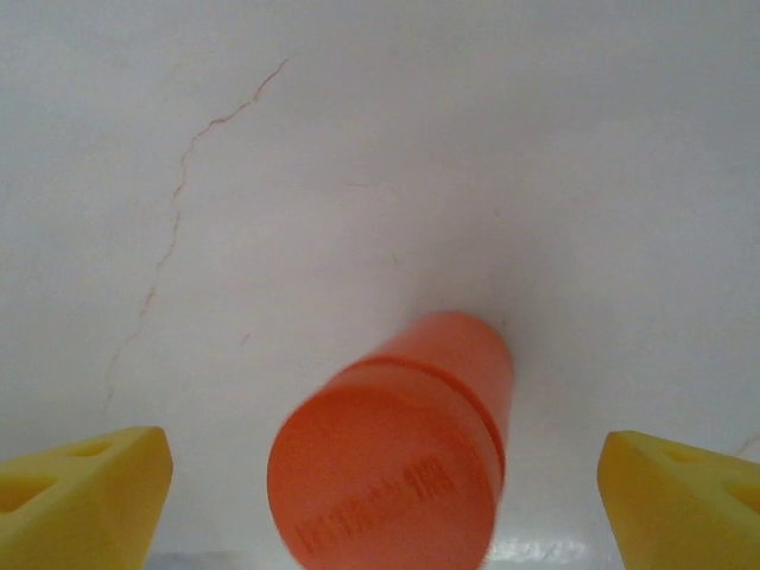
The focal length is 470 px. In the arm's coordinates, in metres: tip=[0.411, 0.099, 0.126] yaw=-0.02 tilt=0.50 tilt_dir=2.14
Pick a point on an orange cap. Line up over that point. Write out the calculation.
Orange cap: at (386, 475)
Where the gripper would land: (386, 448)
Error right in the image ≈ 0.000 m
Error up in the image ≈ -0.005 m
Image right, in the arm's axes = (cos(yaw), sin(yaw)) = (cos(-0.02), sin(-0.02)) = (1.000, -0.020)
Image up, in the arm's axes = (-sin(yaw), cos(yaw)) = (0.020, 1.000)
Move = error right × image right + error up × image up = 0.000 × (1.000, -0.020) + (-0.005) × (0.020, 1.000) = (0.000, -0.005) m
Target = tip + move = (0.411, 0.099) + (0.000, -0.005) = (0.411, 0.094) m
Distance to move = √(0.000² + (-0.005)²) = 0.005 m
Lined up before moving (within 0.02 m)? 0.005 < 0.02, so yes
